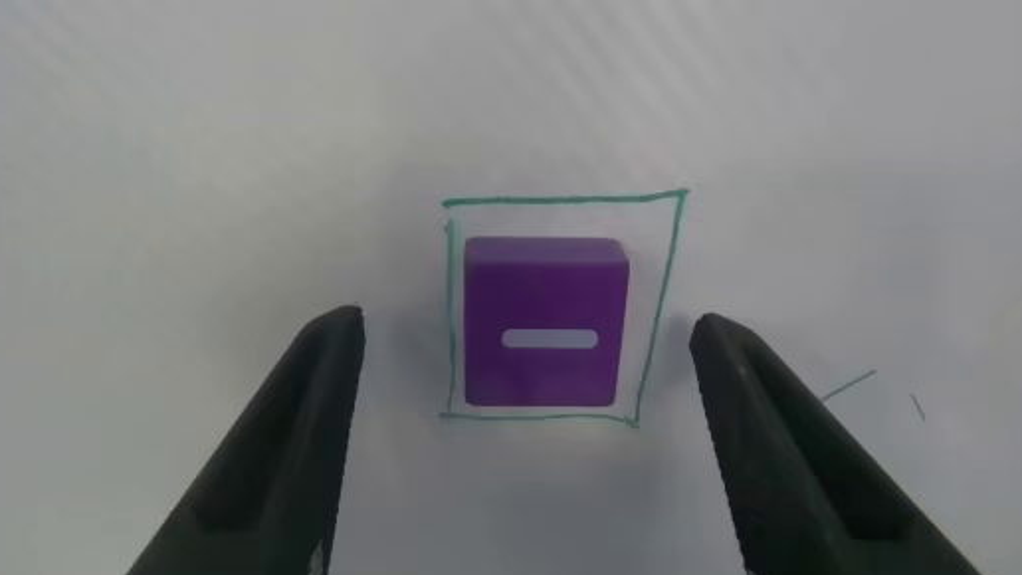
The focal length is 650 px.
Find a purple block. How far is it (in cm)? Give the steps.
Location: (545, 284)
Edges: (546, 238), (546, 405)
Apparent size = 405 - 238 = 167 px
Physical size ~ 3.1 cm
Distance from the camera = focal length * physical size / apparent size = 650 * 3.1 / 167 = 12.1 cm
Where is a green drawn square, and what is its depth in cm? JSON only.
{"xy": [676, 195], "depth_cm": 12.2}
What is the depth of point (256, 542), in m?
0.08
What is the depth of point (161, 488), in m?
0.15
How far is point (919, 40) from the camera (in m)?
0.11
